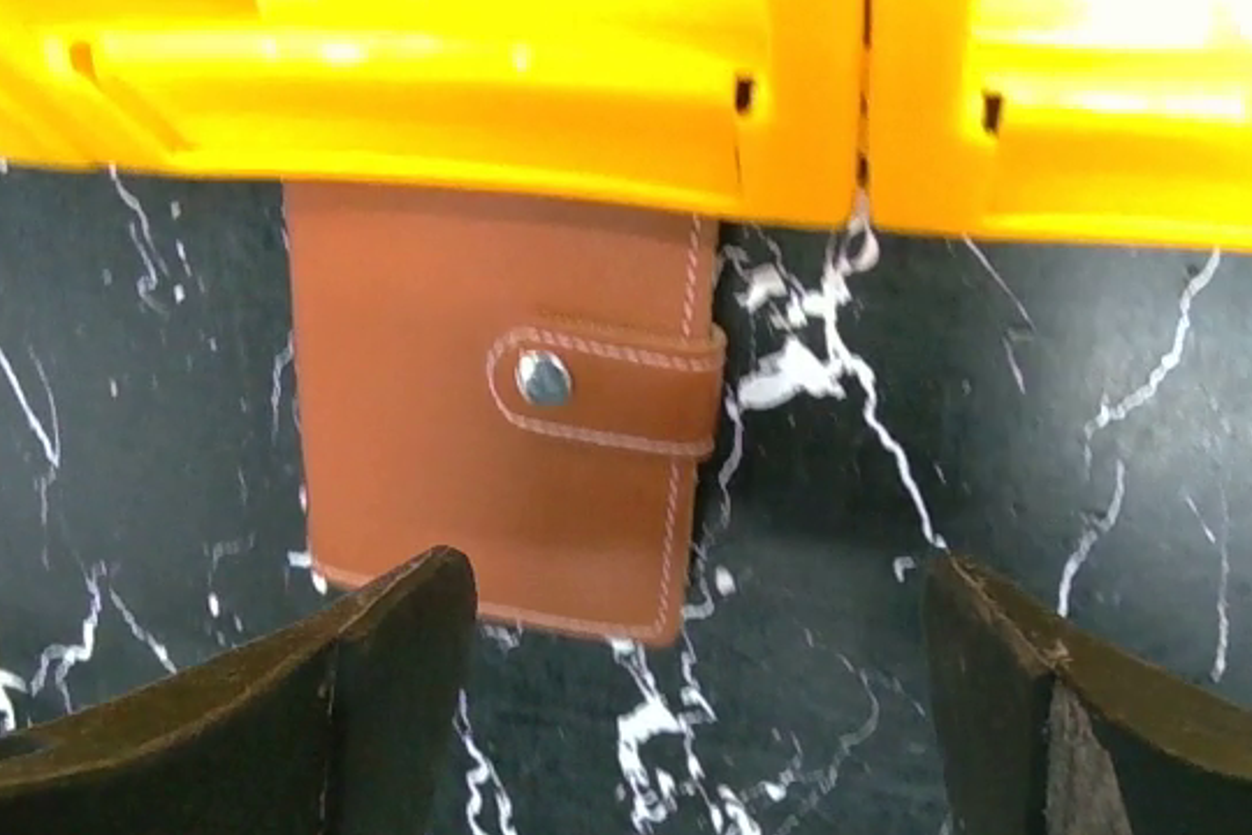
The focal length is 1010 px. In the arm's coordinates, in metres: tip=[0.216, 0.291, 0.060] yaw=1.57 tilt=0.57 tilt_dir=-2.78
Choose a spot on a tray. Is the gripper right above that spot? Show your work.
Tray: at (522, 105)
Going straight down, the gripper lands at: (750, 466)
Gap right in the picture ≈ -0.021 m
Gap up in the picture ≈ 0.066 m
Picture right, in the arm's axes = (cos(yaw), sin(yaw)) = (cos(1.57), sin(1.57)) = (0.001, 1.000)
Picture up, in the arm's axes = (-sin(yaw), cos(yaw)) = (-1.000, 0.001)
Move = gap right × picture right + gap up × picture up = -0.021 × (0.001, 1.000) + 0.066 × (-1.000, 0.001) = (-0.066, -0.021) m
Goal = tip + move = (0.216, 0.291) + (-0.066, -0.021) = (0.150, 0.270) m
Distance to move = √((-0.066)² + (-0.021)²) = 0.069 m
Lined up (within 0.02 m)? 0.069 ≥ 0.02, so no
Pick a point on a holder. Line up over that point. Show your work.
Holder: at (499, 444)
Going straight down, the gripper lands at: (750, 466)
Gap right in the picture ≈ -0.042 m
Gap up in the picture ≈ 0.008 m
Picture right, in the arm's axes = (cos(yaw), sin(yaw)) = (cos(1.57), sin(1.57)) = (0.001, 1.000)
Picture up, in the arm's axes = (-sin(yaw), cos(yaw)) = (-1.000, 0.001)
Move = gap right × picture right + gap up × picture up = -0.042 × (0.001, 1.000) + 0.008 × (-1.000, 0.001) = (-0.008, -0.042) m
Goal = tip + move = (0.216, 0.291) + (-0.008, -0.042) = (0.208, 0.249) m
Distance to move = √((-0.008)² + (-0.042)²) = 0.043 m
Lined up already (within 0.02 m)? 0.043 ≥ 0.02, so no
